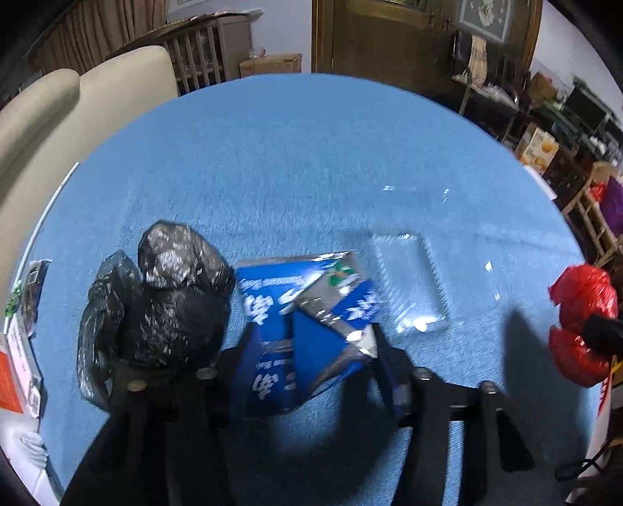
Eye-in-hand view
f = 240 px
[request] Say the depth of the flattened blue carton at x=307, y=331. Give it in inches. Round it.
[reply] ~4in
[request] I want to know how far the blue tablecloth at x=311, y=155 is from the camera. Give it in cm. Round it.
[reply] ~23cm
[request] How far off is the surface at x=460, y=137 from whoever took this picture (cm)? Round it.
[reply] ~28cm
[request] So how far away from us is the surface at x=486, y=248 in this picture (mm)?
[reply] ~172mm
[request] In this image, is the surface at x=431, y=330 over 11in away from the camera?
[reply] nope
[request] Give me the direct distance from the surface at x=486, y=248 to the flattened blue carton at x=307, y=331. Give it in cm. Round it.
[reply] ~18cm
